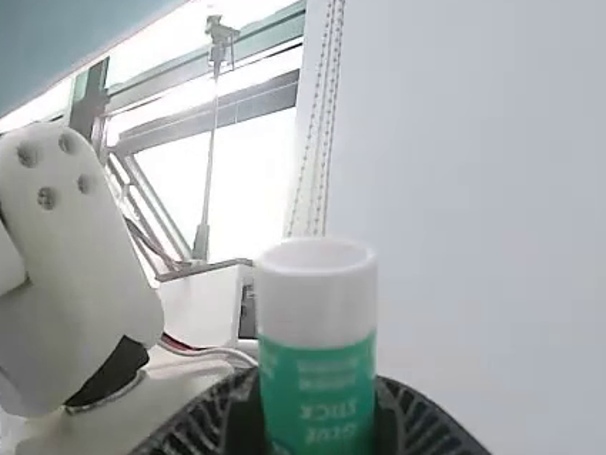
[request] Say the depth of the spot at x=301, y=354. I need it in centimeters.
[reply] 11 centimeters
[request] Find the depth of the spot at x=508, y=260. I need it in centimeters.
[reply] 50 centimeters
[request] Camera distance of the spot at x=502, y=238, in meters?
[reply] 0.51 meters
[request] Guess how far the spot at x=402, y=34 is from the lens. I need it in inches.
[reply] 26 inches
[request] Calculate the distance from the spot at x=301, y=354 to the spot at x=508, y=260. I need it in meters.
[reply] 0.43 meters
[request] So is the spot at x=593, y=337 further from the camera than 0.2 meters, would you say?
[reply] yes
